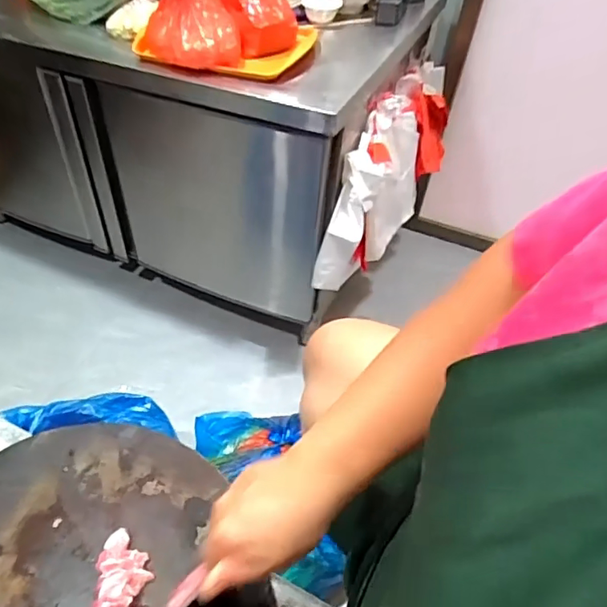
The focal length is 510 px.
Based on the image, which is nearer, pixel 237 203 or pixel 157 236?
pixel 237 203

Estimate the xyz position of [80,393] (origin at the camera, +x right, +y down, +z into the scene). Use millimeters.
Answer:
(-672, 271, 1462)

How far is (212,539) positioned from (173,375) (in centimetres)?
119.8

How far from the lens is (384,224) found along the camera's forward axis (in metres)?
1.31

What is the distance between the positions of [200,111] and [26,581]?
3.177 ft

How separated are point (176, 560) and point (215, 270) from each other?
1084mm

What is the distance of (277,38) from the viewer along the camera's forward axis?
3.697ft

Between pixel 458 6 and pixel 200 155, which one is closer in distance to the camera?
pixel 200 155

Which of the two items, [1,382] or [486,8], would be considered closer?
[1,382]

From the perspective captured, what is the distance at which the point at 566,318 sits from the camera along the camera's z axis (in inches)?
9.13

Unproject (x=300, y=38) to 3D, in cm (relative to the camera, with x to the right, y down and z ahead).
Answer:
(-1.4, -56.9, 117.1)

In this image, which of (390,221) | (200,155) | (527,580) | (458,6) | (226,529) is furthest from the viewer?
(458,6)

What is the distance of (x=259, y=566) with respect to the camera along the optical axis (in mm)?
342

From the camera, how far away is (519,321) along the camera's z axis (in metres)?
0.24

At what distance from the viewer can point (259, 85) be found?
106.7 cm

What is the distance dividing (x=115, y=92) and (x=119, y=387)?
0.80m

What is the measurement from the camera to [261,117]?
3.490 feet

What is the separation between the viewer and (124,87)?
116.4cm

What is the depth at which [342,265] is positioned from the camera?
48.51 inches

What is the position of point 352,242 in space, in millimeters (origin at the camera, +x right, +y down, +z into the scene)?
(105, -135, 1207)

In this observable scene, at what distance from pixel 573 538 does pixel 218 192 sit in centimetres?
121.2

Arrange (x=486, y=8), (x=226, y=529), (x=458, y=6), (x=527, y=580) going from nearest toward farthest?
(x=527, y=580), (x=226, y=529), (x=458, y=6), (x=486, y=8)

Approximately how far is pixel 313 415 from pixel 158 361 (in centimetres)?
106.5
